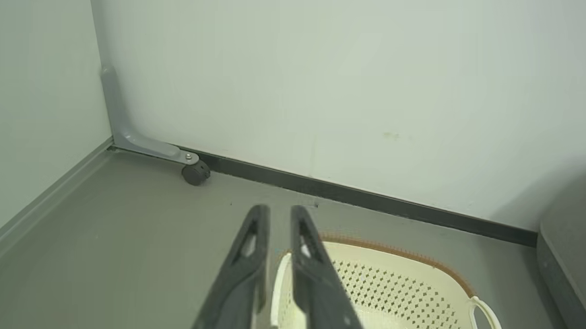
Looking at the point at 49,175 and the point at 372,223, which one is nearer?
the point at 49,175

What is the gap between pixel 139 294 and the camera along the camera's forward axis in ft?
1.74

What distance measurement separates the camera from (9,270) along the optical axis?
1.691 feet

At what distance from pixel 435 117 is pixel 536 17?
0.719ft

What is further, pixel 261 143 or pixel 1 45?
pixel 261 143

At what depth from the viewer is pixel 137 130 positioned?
0.81m

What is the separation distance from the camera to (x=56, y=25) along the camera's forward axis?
0.55 m

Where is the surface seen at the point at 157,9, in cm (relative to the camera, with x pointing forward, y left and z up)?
(65.4, 26.4, 30.1)

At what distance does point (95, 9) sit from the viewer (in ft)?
2.09

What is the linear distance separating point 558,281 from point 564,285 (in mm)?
18

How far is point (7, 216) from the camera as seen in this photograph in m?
0.51

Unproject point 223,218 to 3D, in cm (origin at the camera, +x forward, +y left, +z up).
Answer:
(71.7, 15.5, -12.1)

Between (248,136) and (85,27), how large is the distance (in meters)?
0.38

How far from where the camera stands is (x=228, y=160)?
820 millimetres

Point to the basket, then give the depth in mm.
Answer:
(450,323), 498 mm

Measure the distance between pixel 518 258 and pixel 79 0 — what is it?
1.08 m

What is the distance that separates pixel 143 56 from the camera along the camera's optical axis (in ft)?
2.32
